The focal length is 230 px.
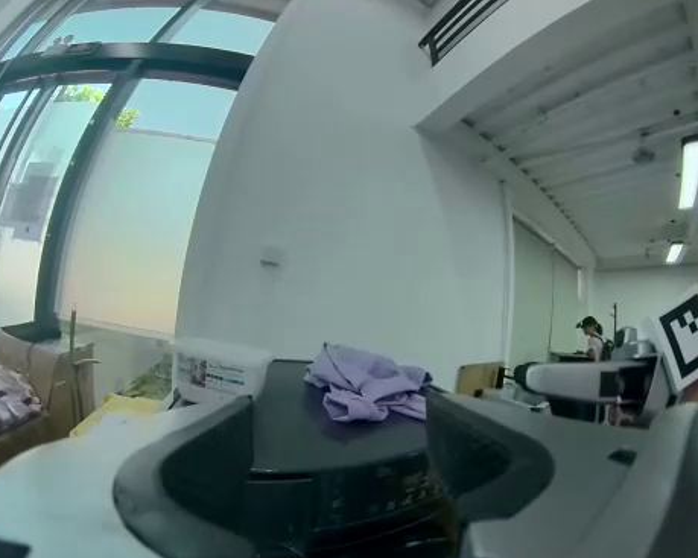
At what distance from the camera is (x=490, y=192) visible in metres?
1.847

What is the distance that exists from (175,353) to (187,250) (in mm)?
752

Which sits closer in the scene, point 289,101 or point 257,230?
point 257,230

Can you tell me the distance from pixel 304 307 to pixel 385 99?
154.7 cm

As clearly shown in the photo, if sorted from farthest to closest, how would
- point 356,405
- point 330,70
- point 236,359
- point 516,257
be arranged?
point 516,257 → point 330,70 → point 356,405 → point 236,359

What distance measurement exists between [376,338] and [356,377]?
81.6cm

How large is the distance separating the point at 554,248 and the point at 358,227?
131.14 inches

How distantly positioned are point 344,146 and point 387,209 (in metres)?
0.446

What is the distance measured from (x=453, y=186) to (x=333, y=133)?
0.986 metres

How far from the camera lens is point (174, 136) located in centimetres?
113.9

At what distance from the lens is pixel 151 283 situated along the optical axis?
1.056 meters

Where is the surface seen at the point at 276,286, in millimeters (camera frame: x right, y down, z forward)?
(-338, 35, 1029)

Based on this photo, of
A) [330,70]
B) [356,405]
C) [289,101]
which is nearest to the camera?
[356,405]

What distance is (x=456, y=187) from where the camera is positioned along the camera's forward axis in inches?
64.04

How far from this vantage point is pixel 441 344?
143.0 cm

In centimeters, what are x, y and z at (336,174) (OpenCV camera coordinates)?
(-6.5, -58.1, 120.0)

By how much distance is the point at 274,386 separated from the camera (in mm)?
452

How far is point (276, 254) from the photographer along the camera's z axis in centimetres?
104.0

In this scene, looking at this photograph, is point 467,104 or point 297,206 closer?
point 297,206

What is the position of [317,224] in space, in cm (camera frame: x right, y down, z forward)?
(-16.1, -27.7, 113.2)

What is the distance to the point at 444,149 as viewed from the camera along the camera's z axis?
5.292 feet

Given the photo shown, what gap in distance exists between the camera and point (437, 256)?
1.464 metres

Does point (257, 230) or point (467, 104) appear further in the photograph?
point (467, 104)
